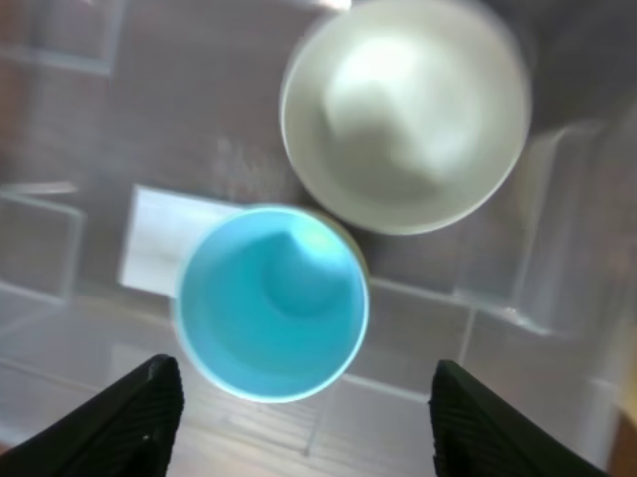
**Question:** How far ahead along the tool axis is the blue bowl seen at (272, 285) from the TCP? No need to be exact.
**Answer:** 17 centimetres.

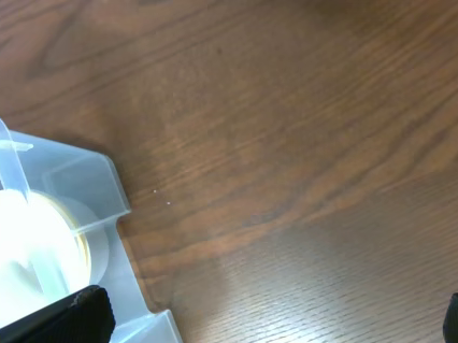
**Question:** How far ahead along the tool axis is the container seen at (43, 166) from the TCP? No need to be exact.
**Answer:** 18 centimetres.

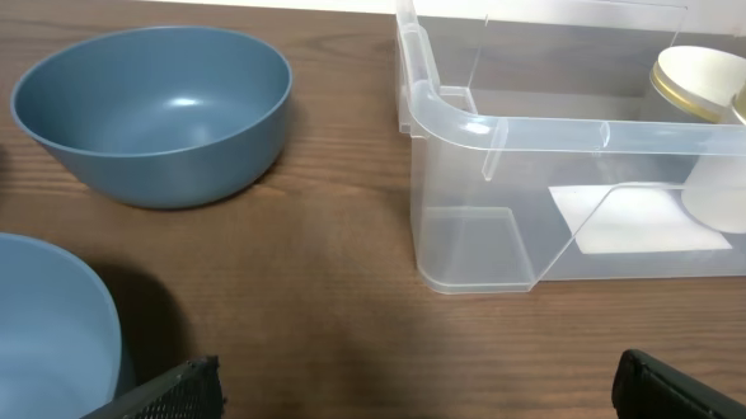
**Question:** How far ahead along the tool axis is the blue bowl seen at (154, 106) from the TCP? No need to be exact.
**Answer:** 28 centimetres.

